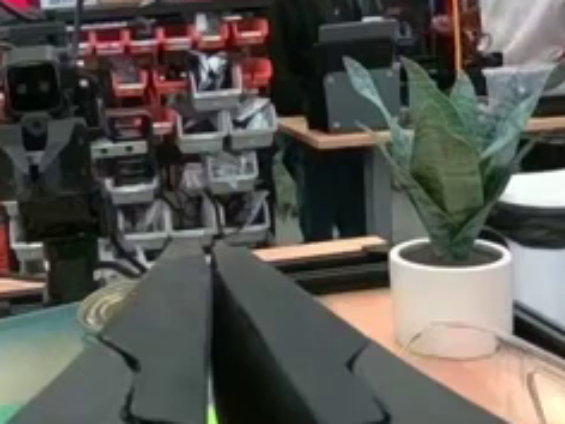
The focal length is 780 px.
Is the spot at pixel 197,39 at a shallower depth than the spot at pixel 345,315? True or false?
False.
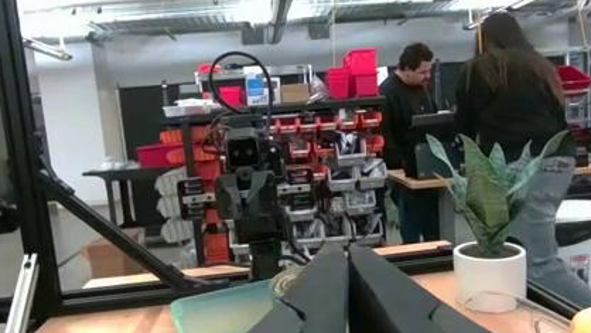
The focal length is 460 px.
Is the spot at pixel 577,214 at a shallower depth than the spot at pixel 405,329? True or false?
False.
